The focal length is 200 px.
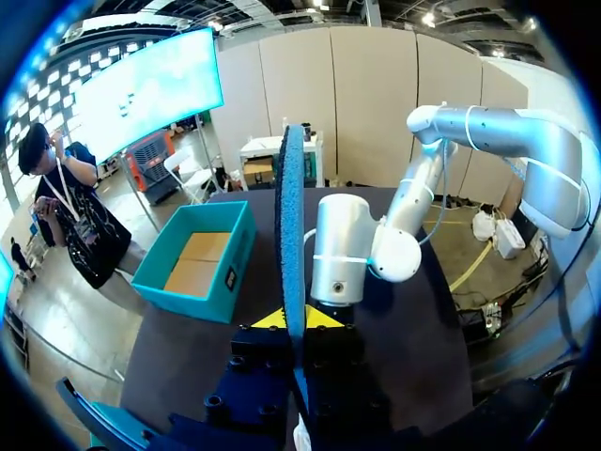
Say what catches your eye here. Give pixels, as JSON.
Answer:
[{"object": "insole", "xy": [292, 216]}]

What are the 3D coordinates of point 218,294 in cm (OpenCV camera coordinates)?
(-19.0, 15.2, 42.5)

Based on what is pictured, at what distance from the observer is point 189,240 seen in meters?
0.724

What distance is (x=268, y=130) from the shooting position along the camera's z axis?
208.0 cm

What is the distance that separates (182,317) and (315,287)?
44.0 centimetres

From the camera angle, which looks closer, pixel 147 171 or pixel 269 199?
pixel 269 199

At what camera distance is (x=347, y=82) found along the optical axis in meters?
1.461

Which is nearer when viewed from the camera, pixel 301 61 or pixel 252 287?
pixel 252 287

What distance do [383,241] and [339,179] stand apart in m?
2.036

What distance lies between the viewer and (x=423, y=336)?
382 mm

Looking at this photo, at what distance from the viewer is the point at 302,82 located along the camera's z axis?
1.606m

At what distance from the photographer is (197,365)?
0.374m

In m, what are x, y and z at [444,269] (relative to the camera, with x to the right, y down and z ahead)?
(1.260, 0.337, 1.356)

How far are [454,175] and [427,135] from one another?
206.9 centimetres

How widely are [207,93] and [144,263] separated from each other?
114.0 cm

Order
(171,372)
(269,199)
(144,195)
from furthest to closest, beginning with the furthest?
(144,195), (269,199), (171,372)

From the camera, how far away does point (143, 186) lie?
7.179ft

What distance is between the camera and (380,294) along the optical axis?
1.635 ft
